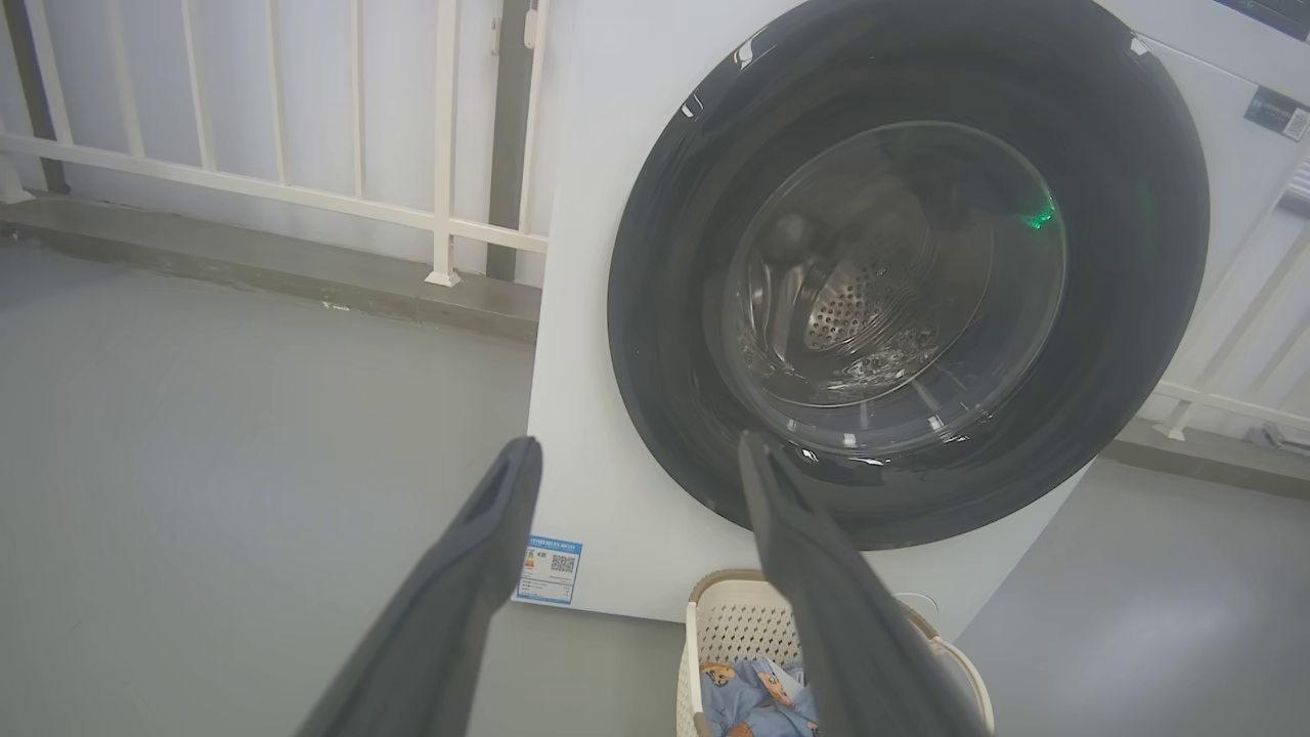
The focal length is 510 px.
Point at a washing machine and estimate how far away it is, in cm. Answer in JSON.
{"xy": [912, 201], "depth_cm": 41.4}
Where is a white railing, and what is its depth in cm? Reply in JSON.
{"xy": [416, 218], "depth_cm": 112.5}
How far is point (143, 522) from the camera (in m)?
0.58
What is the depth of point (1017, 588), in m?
0.82
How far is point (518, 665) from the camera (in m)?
0.53
